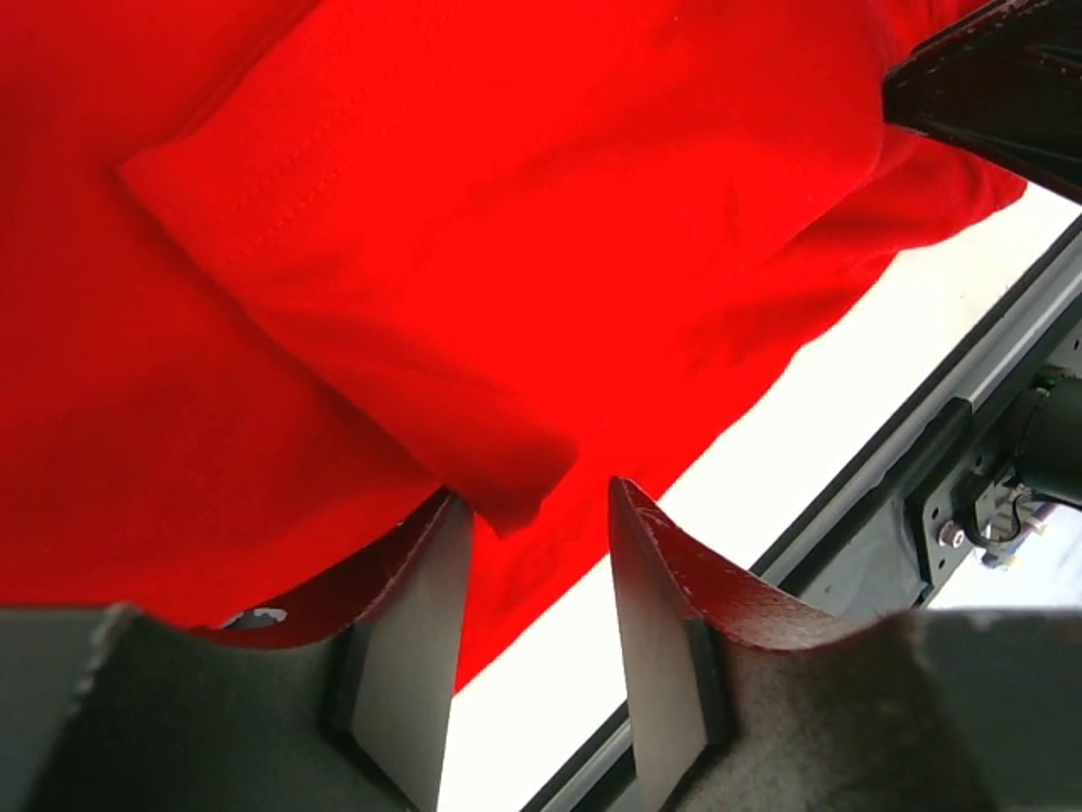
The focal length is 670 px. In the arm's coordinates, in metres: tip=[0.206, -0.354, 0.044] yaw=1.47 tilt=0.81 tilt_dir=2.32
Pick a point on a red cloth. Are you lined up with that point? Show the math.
Red cloth: at (344, 257)
Going straight down, the gripper lands at: (519, 481)
Gap right in the picture ~ -0.035 m
Gap up in the picture ~ 0.053 m
Picture right, in the arm's axes = (cos(yaw), sin(yaw)) = (cos(1.47), sin(1.47)) = (0.101, 0.995)
Picture up, in the arm's axes = (-sin(yaw), cos(yaw)) = (-0.995, 0.101)
Move = gap right * picture right + gap up * picture up = -0.035 * (0.101, 0.995) + 0.053 * (-0.995, 0.101) = (-0.056, -0.029) m
Goal = tip + move = (0.206, -0.354) + (-0.056, -0.029) = (0.150, -0.383) m
Length of the move = sqrt((-0.056)**2 + (-0.029)**2) = 0.063 m
Lined up (within 0.02 m)? 0.063 >= 0.02, so no
